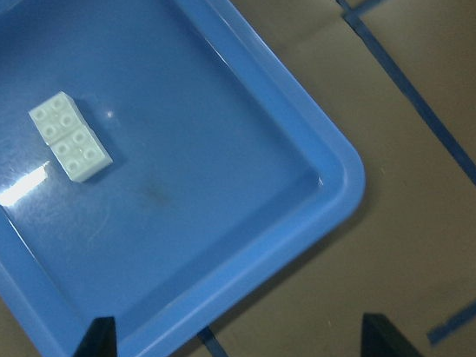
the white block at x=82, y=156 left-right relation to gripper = left
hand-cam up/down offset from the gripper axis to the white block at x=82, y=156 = up: 5.8 centimeters
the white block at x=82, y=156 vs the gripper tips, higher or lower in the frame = higher
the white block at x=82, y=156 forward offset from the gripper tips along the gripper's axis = 15.6 centimeters
